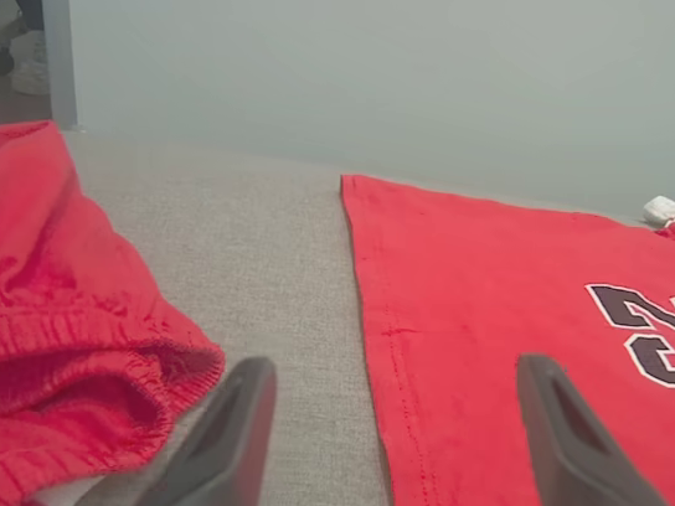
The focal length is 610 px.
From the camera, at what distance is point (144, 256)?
32.3cm

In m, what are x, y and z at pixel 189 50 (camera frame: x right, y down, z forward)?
(-0.167, -0.228, 0.747)

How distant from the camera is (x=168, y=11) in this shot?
72.7 cm

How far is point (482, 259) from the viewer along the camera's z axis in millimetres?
365

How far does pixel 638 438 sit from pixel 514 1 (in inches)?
23.30

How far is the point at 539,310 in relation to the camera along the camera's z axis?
0.322 m

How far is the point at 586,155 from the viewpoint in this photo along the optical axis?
2.603 ft

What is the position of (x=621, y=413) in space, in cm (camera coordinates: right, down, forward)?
(12.9, 7.3, 26.0)

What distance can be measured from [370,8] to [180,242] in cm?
47.9

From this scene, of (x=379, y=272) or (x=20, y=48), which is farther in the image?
(x=20, y=48)

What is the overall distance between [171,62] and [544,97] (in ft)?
1.460

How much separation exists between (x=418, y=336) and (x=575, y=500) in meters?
0.216

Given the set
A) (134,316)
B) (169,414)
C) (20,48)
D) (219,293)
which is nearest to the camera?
(169,414)

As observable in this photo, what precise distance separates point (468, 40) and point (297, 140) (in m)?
0.238

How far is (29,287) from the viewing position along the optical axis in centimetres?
22.2

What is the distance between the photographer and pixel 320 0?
716 mm

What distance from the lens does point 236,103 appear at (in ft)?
2.541

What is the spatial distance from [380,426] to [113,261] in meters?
0.124

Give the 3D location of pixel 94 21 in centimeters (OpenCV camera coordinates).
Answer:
(-26.7, -25.3, 73.6)

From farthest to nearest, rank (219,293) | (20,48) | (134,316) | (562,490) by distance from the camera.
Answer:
(20,48) → (219,293) → (134,316) → (562,490)

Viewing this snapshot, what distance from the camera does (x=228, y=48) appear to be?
74.5 cm

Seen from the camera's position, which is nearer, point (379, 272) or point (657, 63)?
point (379, 272)

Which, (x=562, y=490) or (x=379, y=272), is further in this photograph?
(x=379, y=272)
